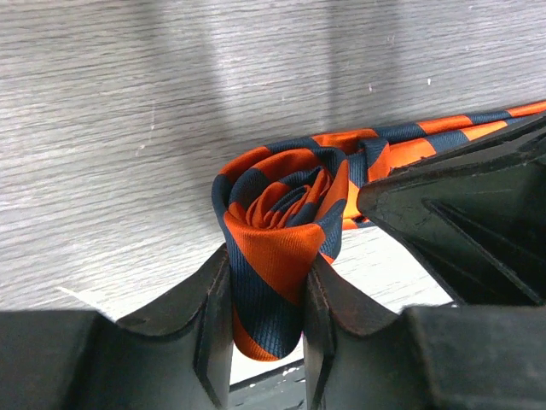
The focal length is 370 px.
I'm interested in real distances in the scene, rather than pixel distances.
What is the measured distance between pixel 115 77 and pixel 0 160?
53mm

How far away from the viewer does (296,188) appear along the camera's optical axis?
14.8cm

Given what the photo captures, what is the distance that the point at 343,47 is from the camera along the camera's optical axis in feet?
0.533

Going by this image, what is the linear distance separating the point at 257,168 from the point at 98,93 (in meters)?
0.066

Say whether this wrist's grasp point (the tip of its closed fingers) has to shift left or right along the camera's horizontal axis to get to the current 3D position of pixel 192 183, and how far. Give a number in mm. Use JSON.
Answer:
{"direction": "left", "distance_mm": 34}

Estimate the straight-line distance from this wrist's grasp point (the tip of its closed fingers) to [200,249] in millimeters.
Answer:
48

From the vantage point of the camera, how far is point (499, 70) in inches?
7.81

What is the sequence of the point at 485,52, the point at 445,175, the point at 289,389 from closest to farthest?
the point at 445,175 < the point at 485,52 < the point at 289,389

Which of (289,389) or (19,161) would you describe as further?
(289,389)

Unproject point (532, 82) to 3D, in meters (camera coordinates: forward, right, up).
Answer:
(0.211, 0.150, 0.070)

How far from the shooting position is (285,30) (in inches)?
5.92

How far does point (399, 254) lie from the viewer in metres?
0.237

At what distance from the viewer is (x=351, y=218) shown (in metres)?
0.189

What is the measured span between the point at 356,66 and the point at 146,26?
0.299 feet

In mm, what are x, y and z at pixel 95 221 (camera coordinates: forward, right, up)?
(158, -76, -7)

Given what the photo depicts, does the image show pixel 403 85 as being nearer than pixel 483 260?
No

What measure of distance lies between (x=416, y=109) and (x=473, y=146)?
60 millimetres

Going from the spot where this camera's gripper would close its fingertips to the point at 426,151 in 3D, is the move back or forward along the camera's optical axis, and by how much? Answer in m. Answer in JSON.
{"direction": "forward", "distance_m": 0.040}

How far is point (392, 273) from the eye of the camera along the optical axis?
0.799 feet

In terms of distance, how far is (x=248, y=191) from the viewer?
0.138 meters

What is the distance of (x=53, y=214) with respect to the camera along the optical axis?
151mm

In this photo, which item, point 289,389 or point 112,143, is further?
point 289,389

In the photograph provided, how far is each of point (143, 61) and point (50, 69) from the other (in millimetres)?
32

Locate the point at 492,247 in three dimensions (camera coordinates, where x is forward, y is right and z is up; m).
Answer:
(0.115, 0.069, -0.013)

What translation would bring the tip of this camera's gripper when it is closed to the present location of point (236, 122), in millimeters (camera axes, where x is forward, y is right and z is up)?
(12, -13, 55)

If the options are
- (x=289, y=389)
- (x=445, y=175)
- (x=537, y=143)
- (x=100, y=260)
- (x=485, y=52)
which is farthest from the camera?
(x=289, y=389)

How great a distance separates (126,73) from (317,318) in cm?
11.3
